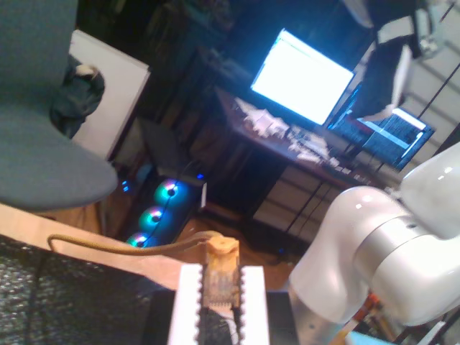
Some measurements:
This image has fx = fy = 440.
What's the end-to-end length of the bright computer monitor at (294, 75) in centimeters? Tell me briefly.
Roughly 43.1 centimetres.

